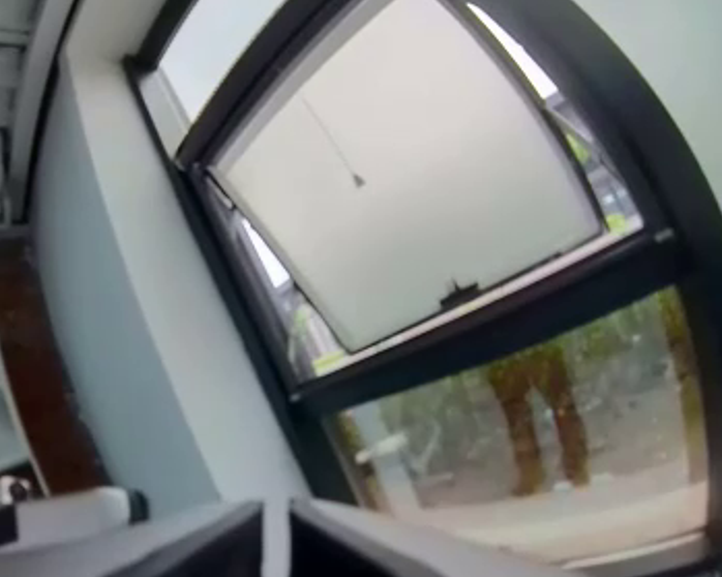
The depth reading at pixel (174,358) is 589 mm.
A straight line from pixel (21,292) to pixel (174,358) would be 1488 mm long.
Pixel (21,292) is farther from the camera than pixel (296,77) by 273 mm.
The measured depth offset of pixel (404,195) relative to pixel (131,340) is 242 mm.
